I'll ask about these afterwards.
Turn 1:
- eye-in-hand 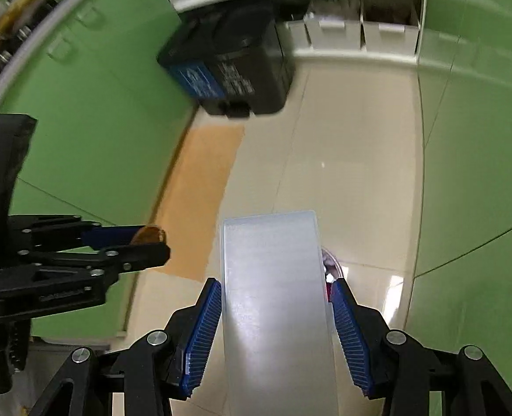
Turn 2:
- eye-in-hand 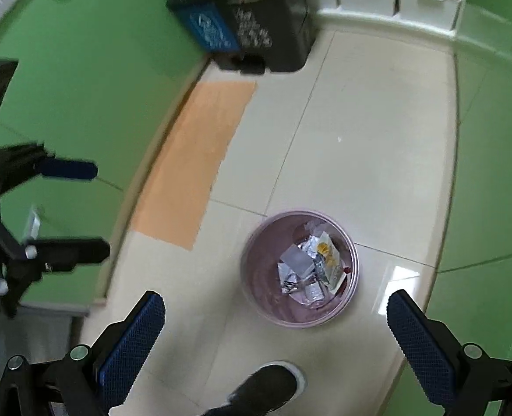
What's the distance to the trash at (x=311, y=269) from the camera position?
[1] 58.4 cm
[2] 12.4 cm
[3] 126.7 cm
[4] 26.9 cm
[1]
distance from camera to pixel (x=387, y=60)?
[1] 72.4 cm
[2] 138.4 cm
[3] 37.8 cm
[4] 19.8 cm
[1]
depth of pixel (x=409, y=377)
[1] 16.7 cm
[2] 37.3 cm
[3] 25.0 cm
[2]
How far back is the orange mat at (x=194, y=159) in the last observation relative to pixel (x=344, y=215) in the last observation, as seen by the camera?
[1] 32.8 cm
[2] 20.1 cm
[2]
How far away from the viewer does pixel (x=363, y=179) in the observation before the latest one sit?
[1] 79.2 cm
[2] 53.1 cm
[1]
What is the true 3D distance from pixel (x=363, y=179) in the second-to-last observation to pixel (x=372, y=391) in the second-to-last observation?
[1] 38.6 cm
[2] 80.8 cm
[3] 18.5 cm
[2]
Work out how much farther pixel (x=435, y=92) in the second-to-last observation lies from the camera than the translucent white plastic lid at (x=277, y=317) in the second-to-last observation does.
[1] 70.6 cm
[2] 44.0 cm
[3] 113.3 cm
[2]
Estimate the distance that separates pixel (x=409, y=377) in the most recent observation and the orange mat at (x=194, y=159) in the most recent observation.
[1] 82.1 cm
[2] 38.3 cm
[1]
